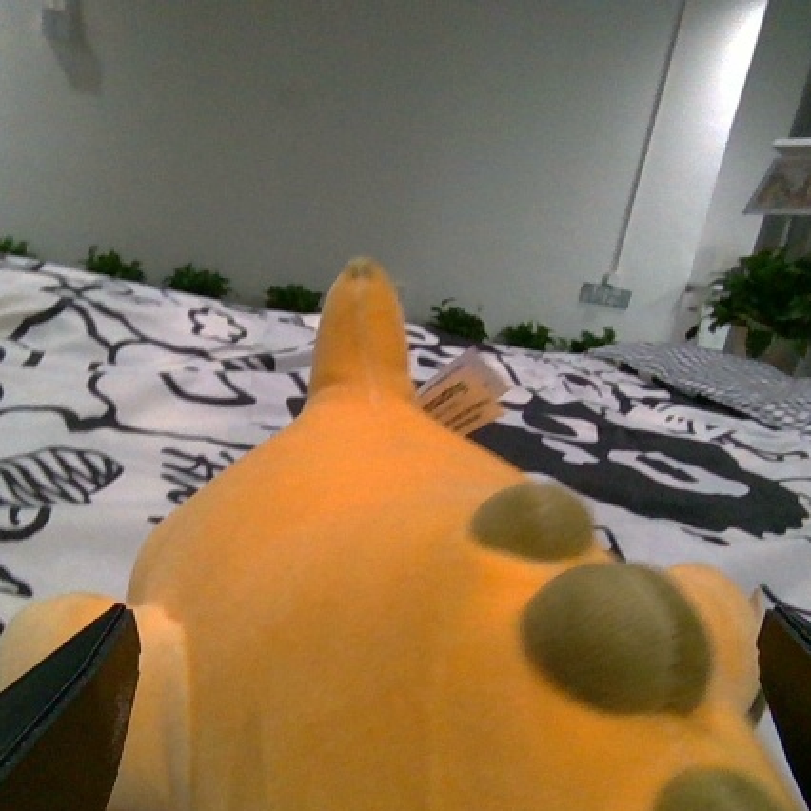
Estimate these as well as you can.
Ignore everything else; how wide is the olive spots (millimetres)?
20 mm
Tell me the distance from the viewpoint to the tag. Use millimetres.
258 mm
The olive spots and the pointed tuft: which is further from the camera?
The pointed tuft
